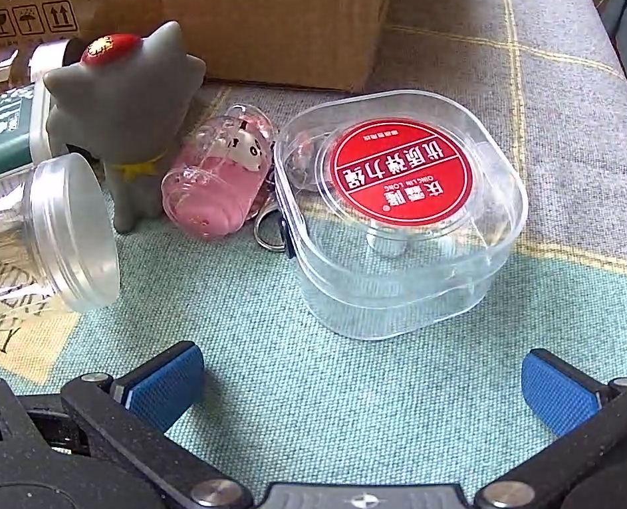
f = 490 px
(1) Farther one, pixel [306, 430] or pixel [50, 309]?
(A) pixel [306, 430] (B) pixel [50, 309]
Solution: B
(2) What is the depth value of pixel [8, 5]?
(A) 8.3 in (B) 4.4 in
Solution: A
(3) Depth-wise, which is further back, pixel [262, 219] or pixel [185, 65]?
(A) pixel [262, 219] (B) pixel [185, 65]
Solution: A
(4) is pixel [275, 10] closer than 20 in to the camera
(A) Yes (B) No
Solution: A
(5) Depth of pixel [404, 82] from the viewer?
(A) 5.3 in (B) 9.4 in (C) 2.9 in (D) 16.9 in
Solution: B
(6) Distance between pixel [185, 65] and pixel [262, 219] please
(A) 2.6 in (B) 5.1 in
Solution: A
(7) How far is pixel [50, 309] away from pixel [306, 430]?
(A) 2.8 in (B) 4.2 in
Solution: B
